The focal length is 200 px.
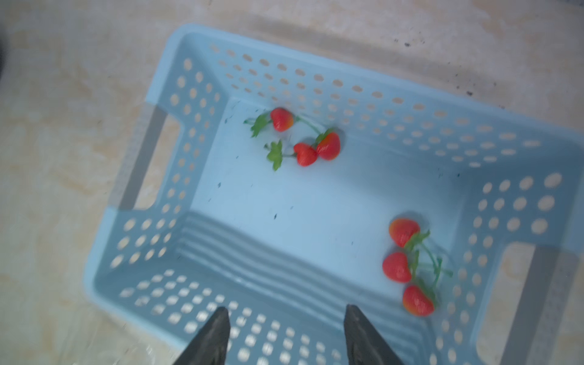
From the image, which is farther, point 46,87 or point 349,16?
point 46,87

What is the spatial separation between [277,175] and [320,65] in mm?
107

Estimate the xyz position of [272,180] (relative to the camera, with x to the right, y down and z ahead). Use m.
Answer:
(-0.018, -0.008, 0.221)

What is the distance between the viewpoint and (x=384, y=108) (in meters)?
0.160

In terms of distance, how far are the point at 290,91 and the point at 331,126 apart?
5.5cm

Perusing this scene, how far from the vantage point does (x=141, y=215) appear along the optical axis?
167 millimetres

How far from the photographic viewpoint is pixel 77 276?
0.809 feet

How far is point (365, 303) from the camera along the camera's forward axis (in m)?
0.200

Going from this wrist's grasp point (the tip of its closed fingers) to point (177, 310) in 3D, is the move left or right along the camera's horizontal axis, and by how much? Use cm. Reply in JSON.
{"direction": "left", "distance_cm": 8.6}

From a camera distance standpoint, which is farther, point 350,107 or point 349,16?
point 349,16

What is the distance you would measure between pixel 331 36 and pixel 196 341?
27.4 cm

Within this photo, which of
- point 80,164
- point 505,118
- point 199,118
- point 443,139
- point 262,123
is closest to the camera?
point 505,118

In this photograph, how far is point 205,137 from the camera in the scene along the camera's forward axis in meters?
0.216

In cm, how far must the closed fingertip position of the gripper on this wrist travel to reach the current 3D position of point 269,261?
12.4

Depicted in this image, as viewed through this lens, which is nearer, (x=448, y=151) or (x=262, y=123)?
(x=448, y=151)

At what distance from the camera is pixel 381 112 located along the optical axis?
0.166 metres

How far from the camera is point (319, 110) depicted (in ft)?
0.650

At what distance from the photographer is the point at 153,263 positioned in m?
0.192

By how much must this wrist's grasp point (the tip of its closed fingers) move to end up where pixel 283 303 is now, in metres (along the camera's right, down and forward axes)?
(-0.006, 0.058, 0.115)

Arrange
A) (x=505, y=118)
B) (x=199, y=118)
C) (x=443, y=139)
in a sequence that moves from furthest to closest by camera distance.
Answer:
(x=199, y=118) → (x=443, y=139) → (x=505, y=118)

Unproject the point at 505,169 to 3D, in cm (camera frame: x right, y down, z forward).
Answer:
(17.8, -1.5, 16.7)

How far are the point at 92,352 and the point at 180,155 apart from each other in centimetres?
24.8

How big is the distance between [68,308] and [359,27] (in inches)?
17.92

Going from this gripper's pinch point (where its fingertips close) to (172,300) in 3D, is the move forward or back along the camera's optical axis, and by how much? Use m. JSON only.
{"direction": "forward", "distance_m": 0.068}

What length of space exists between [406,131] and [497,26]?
0.519ft

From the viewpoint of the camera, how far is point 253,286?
21.6cm

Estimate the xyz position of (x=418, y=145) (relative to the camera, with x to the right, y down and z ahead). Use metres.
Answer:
(0.118, -0.037, 0.187)
